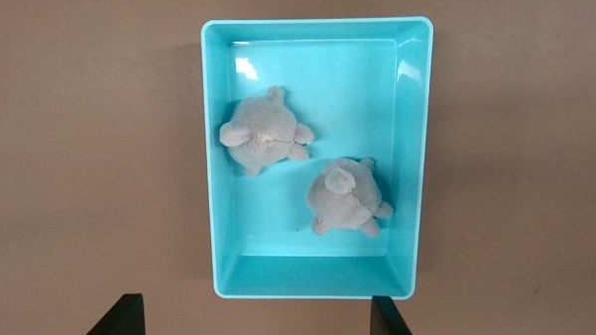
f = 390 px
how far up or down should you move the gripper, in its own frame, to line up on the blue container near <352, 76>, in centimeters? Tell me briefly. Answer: The gripper should go 15.8 cm up.
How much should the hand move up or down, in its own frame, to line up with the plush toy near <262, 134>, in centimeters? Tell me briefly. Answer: Move the gripper 8.2 cm up.
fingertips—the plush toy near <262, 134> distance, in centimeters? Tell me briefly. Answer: That's about 30.7 cm.
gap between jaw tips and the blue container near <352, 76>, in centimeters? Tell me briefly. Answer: 40.5 cm from the fingertips.
